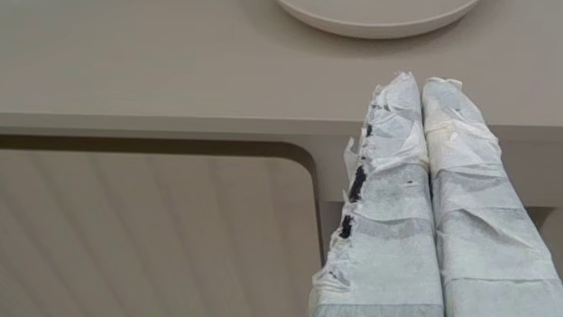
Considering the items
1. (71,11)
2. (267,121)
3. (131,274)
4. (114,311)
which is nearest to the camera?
(267,121)

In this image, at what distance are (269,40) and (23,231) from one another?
0.261m

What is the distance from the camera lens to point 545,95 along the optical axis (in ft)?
1.245

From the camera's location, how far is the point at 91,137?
434mm

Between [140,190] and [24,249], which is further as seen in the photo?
[24,249]

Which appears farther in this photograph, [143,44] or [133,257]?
[133,257]

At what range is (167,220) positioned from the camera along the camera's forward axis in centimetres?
48.0

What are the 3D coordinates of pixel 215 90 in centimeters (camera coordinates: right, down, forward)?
(-4.4, -4.8, 41.6)

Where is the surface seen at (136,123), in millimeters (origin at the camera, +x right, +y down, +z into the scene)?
(-95, -24, 410)

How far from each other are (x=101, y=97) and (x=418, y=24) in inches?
9.07

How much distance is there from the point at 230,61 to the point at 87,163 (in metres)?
0.124

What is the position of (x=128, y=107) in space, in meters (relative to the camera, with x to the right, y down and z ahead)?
(-0.101, -0.035, 0.415)

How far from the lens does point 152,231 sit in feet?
1.625

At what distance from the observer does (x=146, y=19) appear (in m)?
0.486

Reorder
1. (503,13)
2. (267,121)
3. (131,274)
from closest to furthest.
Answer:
(267,121) → (503,13) → (131,274)

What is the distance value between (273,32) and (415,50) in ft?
0.363

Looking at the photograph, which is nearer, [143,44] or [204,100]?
[204,100]

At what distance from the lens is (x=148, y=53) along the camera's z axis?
1.490 ft

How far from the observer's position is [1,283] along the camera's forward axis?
59.3 centimetres

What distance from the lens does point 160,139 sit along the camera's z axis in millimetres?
425

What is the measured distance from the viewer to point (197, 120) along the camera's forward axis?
40.0cm

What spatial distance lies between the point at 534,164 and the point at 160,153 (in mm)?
260

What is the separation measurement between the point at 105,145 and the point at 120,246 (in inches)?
4.73
